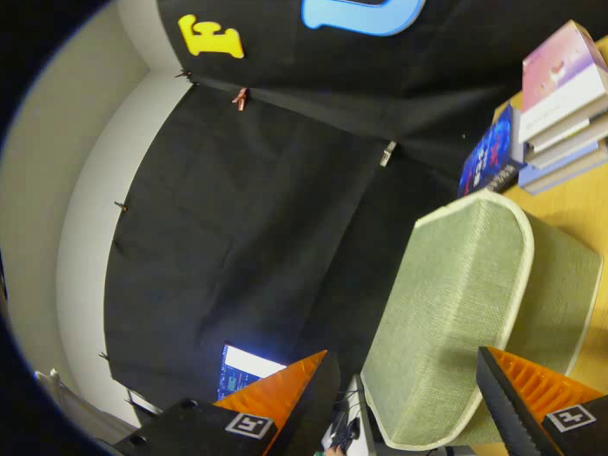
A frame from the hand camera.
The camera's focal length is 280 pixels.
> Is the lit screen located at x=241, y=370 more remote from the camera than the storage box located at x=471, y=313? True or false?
True.
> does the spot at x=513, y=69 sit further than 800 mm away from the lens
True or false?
False.
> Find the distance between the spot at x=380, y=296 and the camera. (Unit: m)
0.973 m.
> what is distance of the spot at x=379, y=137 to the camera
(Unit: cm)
102.8 cm.
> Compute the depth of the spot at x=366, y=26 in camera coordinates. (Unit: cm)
54.6 cm.
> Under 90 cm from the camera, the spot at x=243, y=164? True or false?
False.
